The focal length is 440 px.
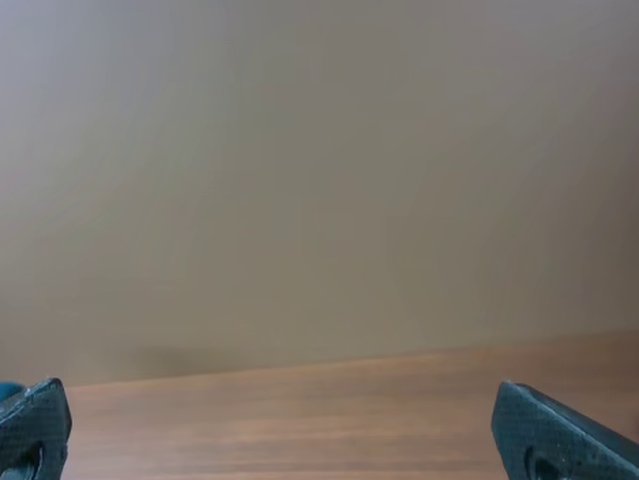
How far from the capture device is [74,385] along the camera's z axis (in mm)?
782

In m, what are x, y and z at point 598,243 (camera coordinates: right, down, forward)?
(0.333, 0.004, 0.548)

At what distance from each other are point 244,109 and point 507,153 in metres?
0.329

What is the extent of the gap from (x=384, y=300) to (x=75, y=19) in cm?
57.0

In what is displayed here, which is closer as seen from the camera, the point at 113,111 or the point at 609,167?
the point at 609,167

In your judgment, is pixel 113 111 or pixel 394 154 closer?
pixel 394 154

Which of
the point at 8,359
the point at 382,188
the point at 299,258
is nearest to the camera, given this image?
the point at 382,188

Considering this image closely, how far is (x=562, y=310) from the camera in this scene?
579 millimetres

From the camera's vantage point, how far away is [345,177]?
1.894ft

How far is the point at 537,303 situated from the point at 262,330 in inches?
14.99

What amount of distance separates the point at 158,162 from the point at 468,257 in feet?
1.449

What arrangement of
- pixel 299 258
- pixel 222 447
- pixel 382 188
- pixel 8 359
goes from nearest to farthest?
pixel 222 447 → pixel 382 188 → pixel 299 258 → pixel 8 359

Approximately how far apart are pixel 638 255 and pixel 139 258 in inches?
26.35

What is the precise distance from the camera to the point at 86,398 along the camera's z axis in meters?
0.715

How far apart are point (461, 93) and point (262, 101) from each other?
242 mm

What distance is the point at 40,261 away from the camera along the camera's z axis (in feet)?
2.326

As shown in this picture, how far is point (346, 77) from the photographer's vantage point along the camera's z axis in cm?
54.0

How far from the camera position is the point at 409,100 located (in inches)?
21.08

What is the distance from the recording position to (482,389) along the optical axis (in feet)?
1.739

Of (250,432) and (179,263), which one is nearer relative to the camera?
(250,432)

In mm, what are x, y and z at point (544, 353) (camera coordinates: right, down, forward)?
(283, 144, 575)

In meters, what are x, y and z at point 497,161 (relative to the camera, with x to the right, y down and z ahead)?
(0.211, -0.093, 0.539)

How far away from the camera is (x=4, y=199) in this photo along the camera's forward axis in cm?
68.6
